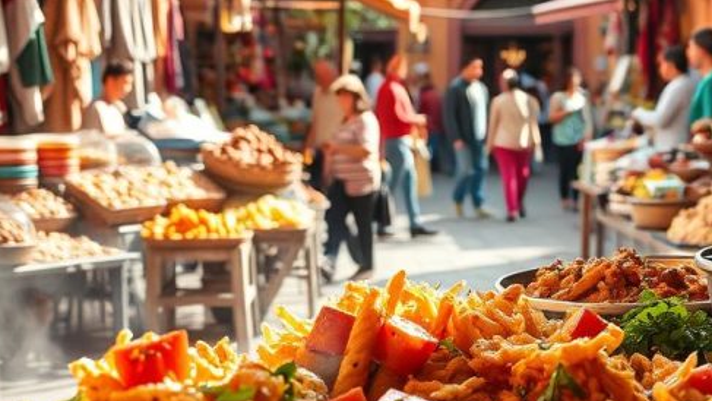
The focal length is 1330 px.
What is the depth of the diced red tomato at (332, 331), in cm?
228.7
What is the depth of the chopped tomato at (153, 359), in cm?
185.4
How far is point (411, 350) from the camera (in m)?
2.252
